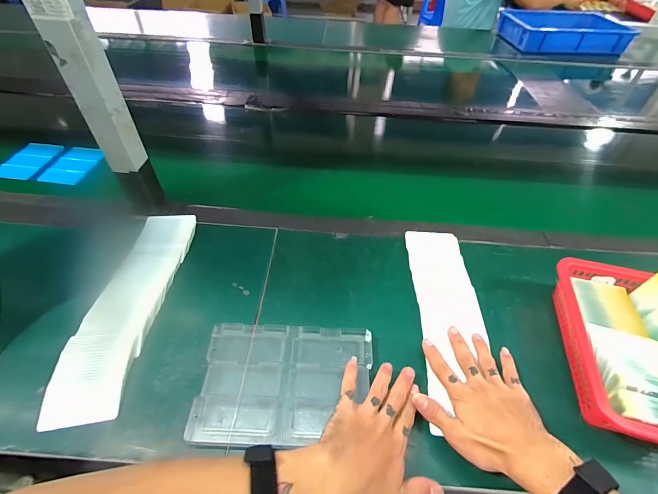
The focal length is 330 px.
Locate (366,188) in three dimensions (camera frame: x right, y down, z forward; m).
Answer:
(0.096, -0.148, 0.837)

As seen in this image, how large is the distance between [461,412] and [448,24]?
1.99 m

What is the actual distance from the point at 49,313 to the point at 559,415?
26.04 inches

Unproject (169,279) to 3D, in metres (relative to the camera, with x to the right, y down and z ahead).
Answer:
(-0.233, 0.047, 0.476)

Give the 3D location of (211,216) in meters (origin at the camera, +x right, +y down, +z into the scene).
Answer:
(-0.207, -0.053, 0.574)

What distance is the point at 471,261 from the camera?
1.729 feet

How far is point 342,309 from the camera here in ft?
1.52

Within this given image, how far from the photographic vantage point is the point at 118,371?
40.1 centimetres

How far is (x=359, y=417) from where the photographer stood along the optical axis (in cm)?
32.0

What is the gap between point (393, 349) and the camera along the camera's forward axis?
0.43 meters

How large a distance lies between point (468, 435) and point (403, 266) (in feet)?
0.82

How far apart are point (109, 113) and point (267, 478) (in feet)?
1.50

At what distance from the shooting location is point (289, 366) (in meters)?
0.39

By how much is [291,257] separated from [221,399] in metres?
0.23

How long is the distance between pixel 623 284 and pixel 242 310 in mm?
544

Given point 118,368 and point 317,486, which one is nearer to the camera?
point 317,486

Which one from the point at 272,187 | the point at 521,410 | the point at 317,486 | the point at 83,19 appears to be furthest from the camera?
the point at 272,187

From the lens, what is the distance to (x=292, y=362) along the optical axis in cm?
39.8

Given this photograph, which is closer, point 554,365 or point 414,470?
point 414,470

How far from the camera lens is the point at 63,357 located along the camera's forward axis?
0.39m

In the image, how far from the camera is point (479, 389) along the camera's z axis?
0.36 m

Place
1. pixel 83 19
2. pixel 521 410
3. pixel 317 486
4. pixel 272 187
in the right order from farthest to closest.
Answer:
pixel 272 187 > pixel 83 19 > pixel 521 410 > pixel 317 486
